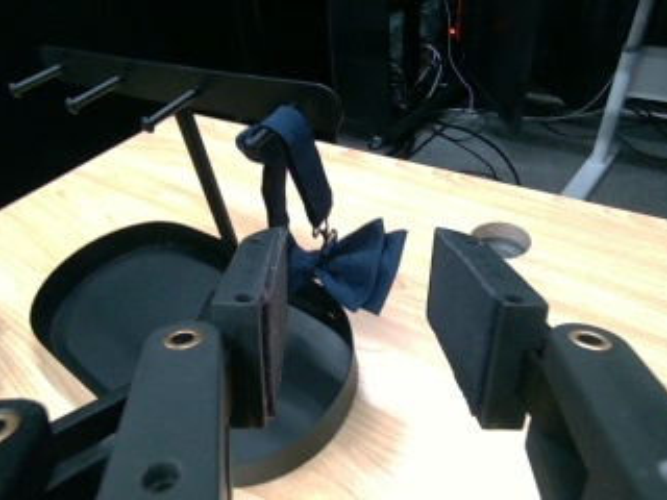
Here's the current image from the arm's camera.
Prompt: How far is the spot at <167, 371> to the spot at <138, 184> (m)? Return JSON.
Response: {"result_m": 0.552}

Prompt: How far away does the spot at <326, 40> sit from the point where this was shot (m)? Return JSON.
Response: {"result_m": 1.621}

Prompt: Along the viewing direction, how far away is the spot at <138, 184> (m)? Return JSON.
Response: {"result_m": 0.558}

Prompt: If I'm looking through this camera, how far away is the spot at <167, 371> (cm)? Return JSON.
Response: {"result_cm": 6.2}

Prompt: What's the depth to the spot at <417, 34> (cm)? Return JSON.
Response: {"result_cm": 172.2}

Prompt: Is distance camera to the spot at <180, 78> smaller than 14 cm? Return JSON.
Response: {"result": false}

